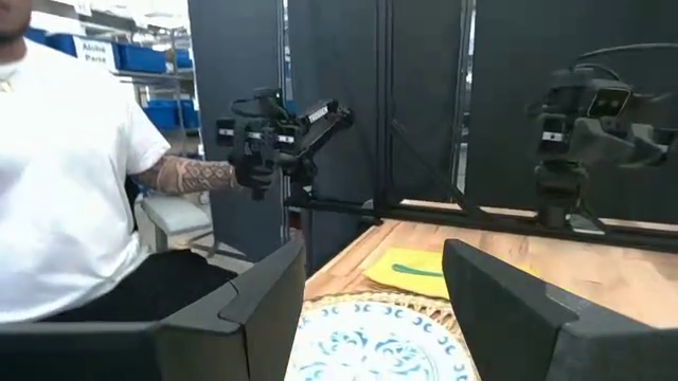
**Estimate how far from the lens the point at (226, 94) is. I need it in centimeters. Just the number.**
211.0

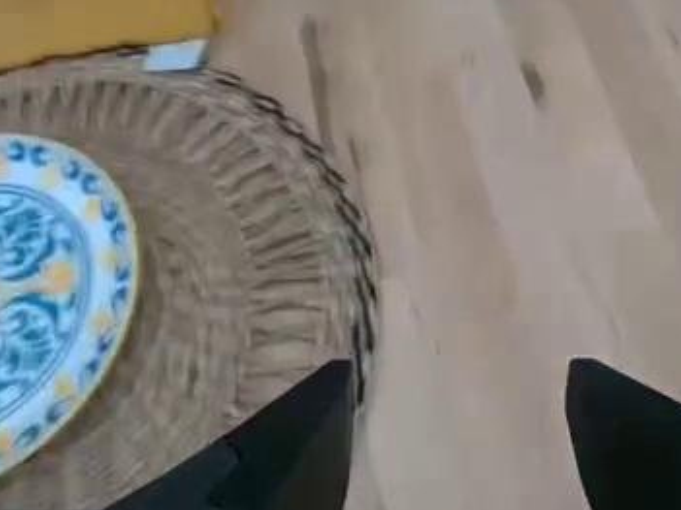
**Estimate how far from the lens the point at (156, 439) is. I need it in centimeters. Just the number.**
31.5

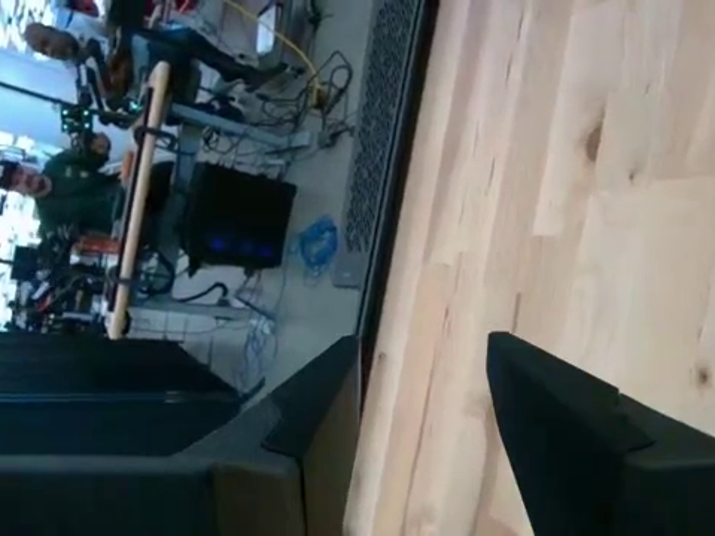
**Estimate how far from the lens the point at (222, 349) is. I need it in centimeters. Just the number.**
334.2

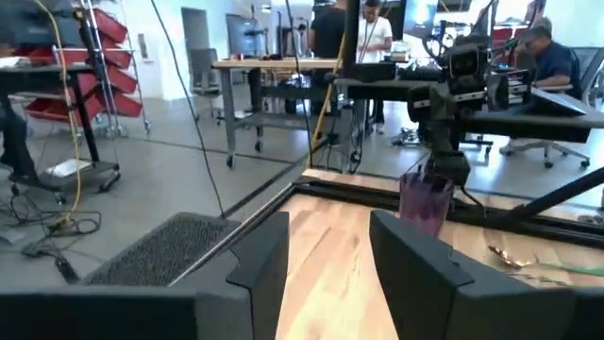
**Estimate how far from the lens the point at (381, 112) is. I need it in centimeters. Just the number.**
441.7

